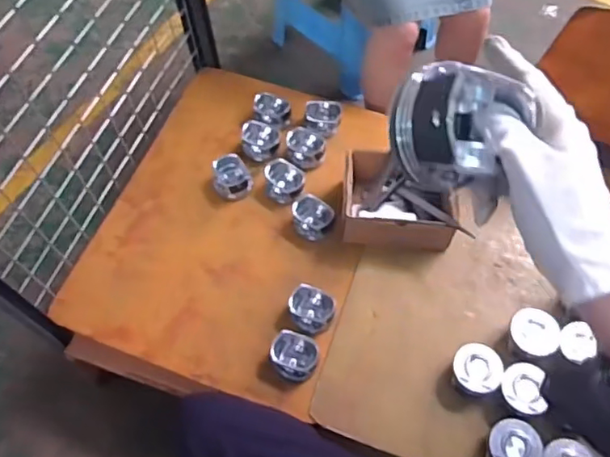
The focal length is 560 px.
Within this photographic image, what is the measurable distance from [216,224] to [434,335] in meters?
0.446

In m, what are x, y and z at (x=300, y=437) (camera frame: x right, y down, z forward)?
(-0.004, 0.222, 0.598)

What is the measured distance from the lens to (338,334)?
0.941 metres

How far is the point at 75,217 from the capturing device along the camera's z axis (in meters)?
0.990

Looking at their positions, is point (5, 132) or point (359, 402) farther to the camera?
point (359, 402)

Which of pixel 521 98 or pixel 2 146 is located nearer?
pixel 521 98

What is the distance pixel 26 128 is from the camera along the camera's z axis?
31.67 inches

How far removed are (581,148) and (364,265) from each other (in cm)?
69.7

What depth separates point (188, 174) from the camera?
1.120 meters

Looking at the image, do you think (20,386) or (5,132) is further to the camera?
(20,386)

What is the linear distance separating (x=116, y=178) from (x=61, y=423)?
516 mm

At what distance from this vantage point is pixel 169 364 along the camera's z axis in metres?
0.923

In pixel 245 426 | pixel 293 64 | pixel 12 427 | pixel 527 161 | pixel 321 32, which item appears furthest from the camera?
pixel 293 64

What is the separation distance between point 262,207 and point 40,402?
613 mm

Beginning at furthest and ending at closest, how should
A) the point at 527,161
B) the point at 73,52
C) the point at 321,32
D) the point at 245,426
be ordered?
the point at 321,32
the point at 73,52
the point at 245,426
the point at 527,161

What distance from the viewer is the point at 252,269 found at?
1.001m

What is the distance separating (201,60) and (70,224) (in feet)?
1.595

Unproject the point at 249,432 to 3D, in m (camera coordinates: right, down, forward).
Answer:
(-0.061, 0.223, 0.614)

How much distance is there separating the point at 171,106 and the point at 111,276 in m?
0.385

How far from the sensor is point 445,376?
35.20 inches

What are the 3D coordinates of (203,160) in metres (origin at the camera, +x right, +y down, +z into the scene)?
(-0.207, -0.139, 1.140)

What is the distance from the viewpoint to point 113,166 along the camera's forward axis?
1059 mm

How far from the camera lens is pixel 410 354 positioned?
91.5 centimetres
